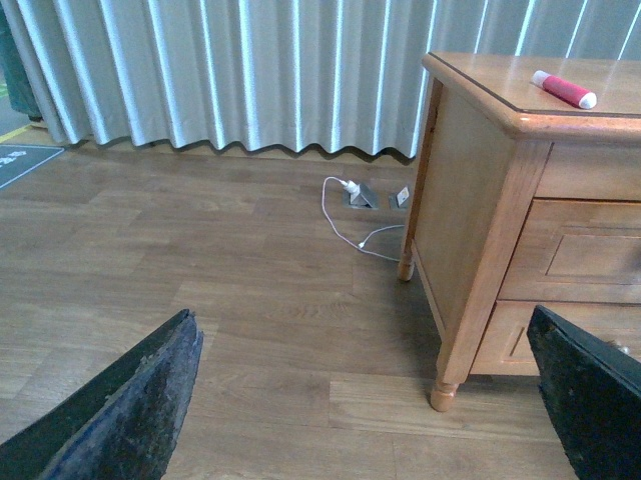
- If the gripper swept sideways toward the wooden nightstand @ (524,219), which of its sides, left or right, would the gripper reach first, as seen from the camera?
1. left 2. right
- 1
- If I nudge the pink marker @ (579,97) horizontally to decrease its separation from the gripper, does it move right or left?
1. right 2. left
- 2
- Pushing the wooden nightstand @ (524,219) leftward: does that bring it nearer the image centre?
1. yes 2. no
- 1
